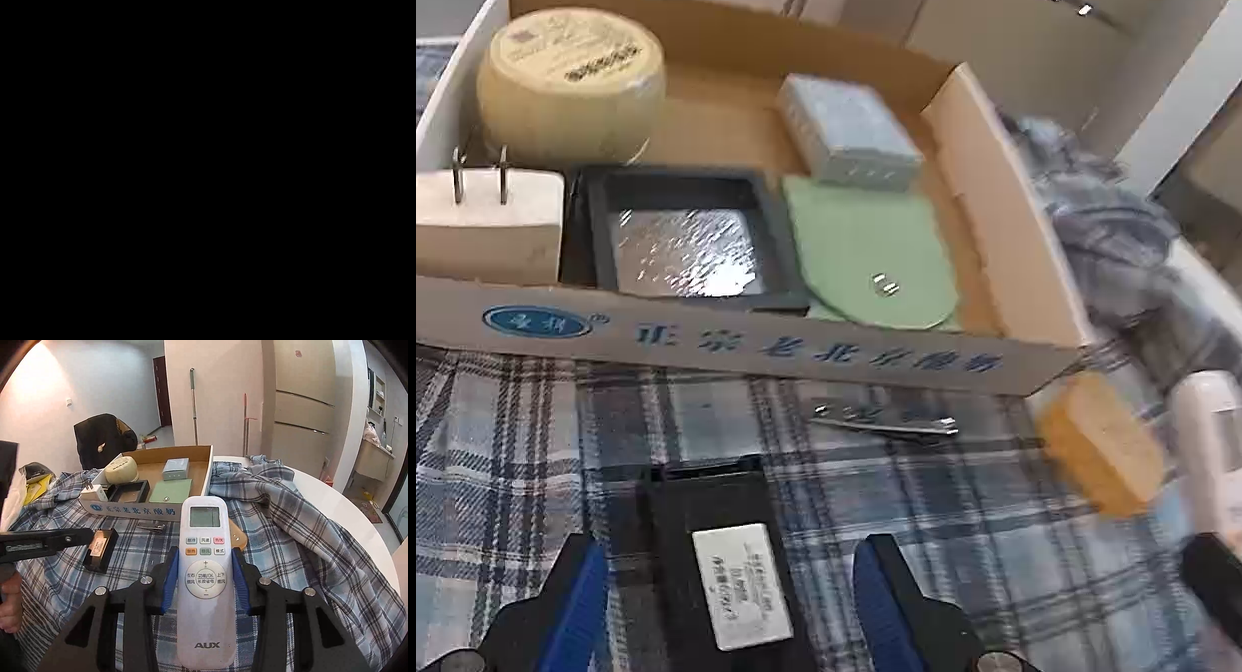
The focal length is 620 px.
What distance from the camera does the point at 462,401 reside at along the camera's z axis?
153 millimetres

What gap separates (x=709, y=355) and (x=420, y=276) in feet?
0.292

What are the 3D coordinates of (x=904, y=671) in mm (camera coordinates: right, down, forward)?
(12, 48, 79)

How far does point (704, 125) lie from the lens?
0.265 meters

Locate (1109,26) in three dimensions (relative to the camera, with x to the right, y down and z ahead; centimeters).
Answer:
(65.6, -70.0, 116.6)

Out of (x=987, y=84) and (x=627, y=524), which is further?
(x=987, y=84)

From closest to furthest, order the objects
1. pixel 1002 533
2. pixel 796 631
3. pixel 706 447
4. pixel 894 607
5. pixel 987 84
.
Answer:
pixel 894 607
pixel 796 631
pixel 706 447
pixel 1002 533
pixel 987 84

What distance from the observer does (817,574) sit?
170 millimetres

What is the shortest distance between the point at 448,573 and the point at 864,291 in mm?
173

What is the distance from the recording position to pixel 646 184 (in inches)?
8.39

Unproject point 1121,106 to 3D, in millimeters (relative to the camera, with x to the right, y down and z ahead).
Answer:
(864, -665, 1545)

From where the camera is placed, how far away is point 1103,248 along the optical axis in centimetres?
29.3

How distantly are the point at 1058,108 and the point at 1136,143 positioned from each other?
371 mm

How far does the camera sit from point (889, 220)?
10.28 inches

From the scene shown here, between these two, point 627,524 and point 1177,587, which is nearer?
point 627,524

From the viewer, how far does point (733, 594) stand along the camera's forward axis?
140mm

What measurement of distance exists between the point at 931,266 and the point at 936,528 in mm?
110

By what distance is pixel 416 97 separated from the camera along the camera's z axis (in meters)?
0.218

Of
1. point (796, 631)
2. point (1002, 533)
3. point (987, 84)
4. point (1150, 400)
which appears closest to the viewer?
point (796, 631)

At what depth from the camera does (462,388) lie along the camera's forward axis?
0.156 m

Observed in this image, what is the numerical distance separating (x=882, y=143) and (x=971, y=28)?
1.104m

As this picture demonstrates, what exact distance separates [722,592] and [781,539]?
0.073ft

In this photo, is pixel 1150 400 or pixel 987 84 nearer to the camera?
pixel 1150 400
